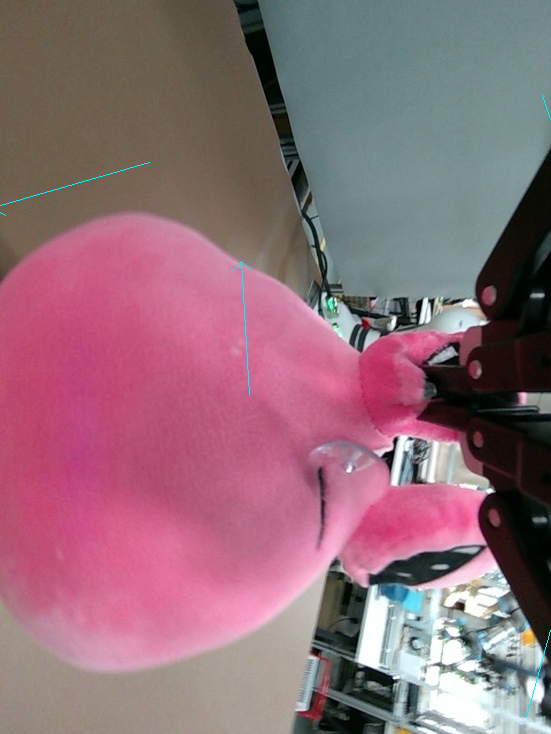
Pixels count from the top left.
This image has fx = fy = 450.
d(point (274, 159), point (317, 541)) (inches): 34
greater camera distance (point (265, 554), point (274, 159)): point (274, 159)
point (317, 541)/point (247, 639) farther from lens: point (247, 639)
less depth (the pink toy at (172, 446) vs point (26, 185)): pink toy at (172, 446)
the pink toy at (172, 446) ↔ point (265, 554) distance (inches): 2
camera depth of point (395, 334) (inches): 6
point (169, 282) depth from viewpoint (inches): 6
